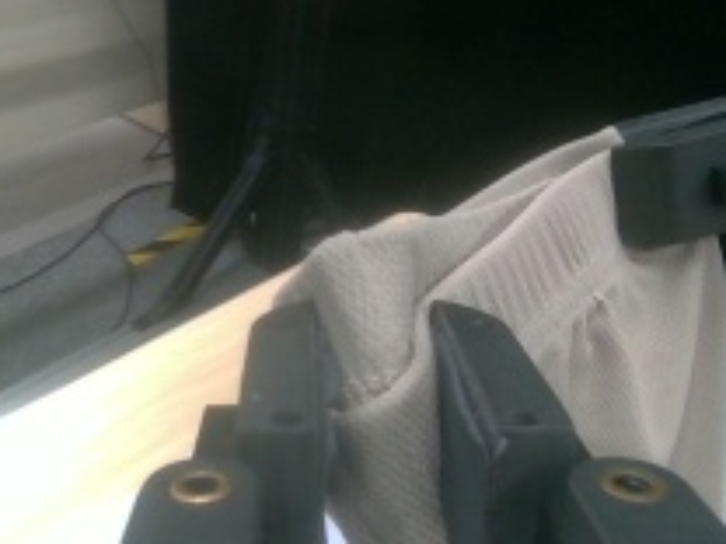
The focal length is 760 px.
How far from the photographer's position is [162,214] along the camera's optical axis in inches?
72.90

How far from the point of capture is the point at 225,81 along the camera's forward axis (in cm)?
150.4

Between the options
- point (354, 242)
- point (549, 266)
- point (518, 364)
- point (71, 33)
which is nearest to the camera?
point (518, 364)

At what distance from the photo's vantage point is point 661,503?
0.067 meters

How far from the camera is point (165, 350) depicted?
473 millimetres

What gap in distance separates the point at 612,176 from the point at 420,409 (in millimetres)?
92

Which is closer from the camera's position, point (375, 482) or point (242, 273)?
point (375, 482)

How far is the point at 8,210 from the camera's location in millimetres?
1765

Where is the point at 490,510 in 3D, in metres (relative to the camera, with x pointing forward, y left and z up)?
(0.074, -0.012, -0.023)

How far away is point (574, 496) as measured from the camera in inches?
2.66

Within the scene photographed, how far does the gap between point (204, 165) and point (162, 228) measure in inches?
9.95

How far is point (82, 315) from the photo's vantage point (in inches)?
58.92

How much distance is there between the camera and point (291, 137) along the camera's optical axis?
151.5cm

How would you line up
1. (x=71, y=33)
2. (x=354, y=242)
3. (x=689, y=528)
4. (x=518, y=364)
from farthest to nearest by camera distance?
(x=71, y=33)
(x=354, y=242)
(x=518, y=364)
(x=689, y=528)

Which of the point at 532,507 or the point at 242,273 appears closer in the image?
the point at 532,507

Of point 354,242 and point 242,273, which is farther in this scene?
point 242,273

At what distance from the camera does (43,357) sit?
1381 millimetres

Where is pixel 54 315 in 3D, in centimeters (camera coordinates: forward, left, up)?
(148.3, 62.5, -8.8)

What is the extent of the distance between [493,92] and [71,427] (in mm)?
1048

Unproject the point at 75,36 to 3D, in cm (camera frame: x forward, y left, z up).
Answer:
(154.9, 59.6, 48.6)

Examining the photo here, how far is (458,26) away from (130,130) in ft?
4.047

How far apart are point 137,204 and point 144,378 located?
4.962 ft

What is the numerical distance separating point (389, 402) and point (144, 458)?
1.102 ft
